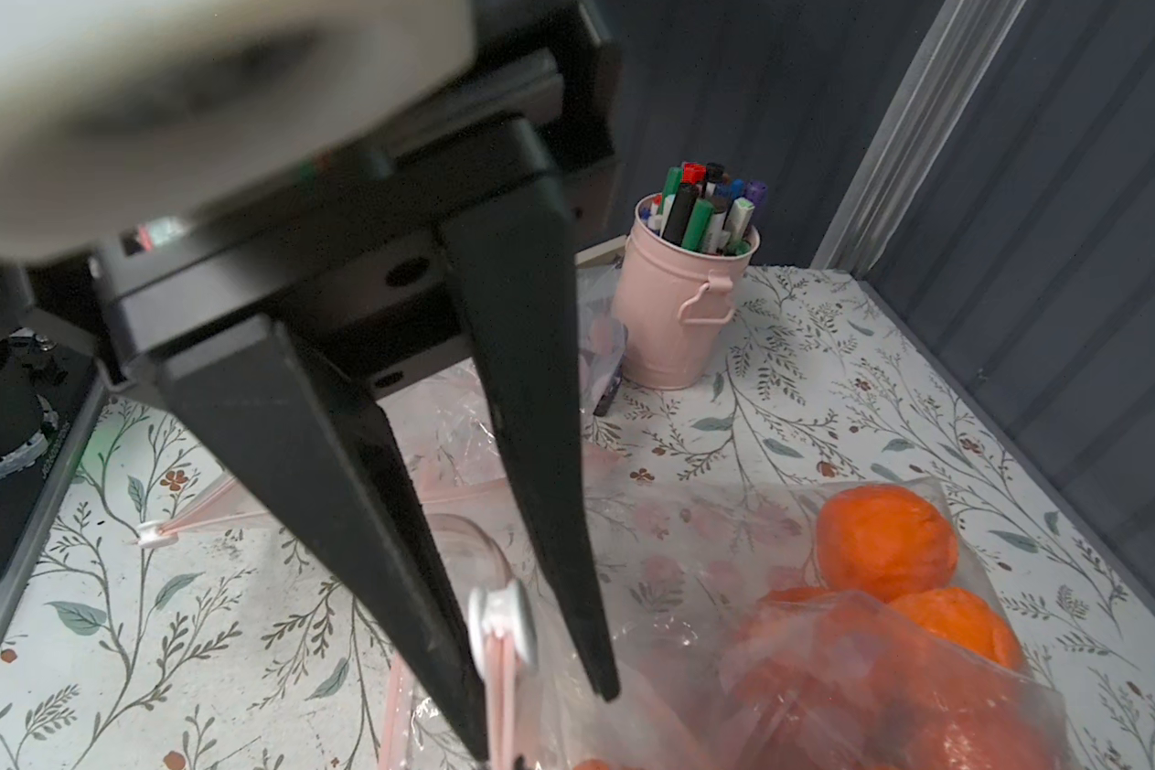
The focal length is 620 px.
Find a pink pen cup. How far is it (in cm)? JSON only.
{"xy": [671, 300], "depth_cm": 46.1}
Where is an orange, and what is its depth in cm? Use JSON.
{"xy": [884, 537], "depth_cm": 35.2}
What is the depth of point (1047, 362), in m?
0.535
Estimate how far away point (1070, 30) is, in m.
0.504
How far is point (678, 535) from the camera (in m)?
0.412
